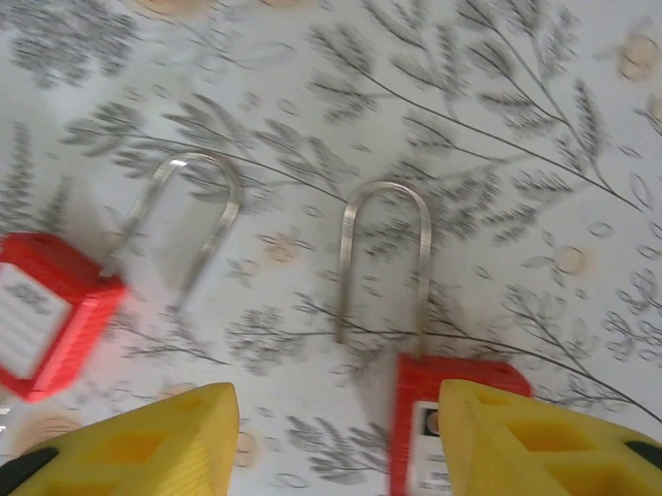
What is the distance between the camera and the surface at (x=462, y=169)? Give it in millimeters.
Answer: Approximately 134mm.
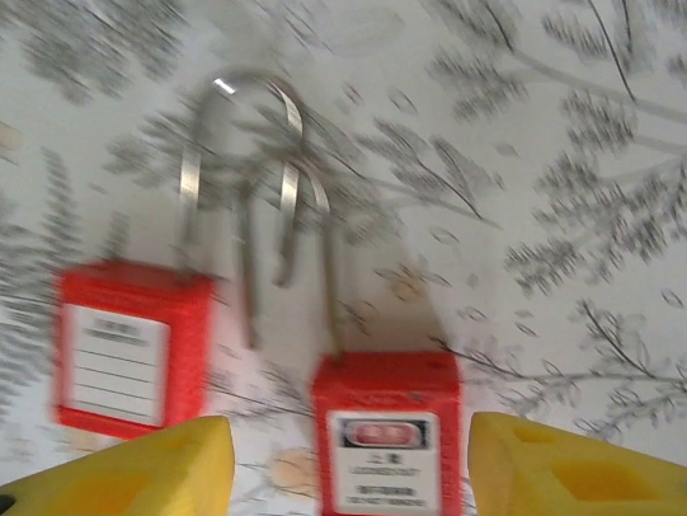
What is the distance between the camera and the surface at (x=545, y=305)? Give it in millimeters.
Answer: Approximately 133mm.
